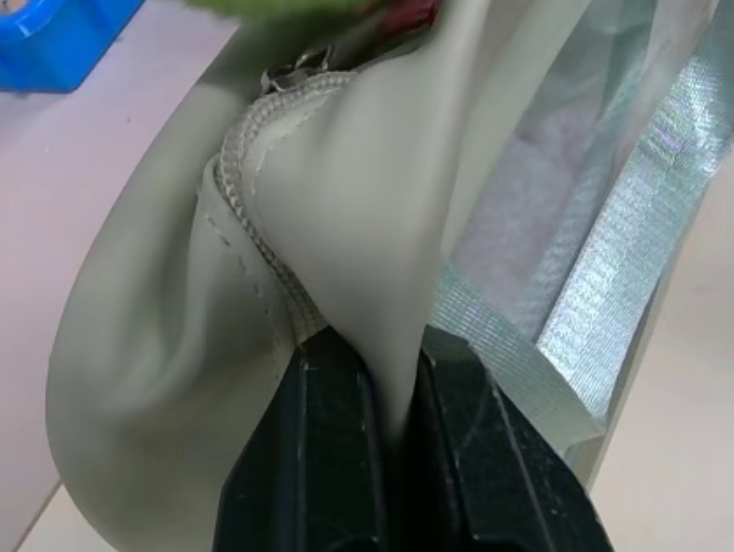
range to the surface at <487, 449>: 65 millimetres.
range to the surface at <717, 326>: 237 millimetres.
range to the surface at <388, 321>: 75 millimetres.
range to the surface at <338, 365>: 77 millimetres.
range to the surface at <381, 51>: 100 millimetres.
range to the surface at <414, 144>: 78 millimetres.
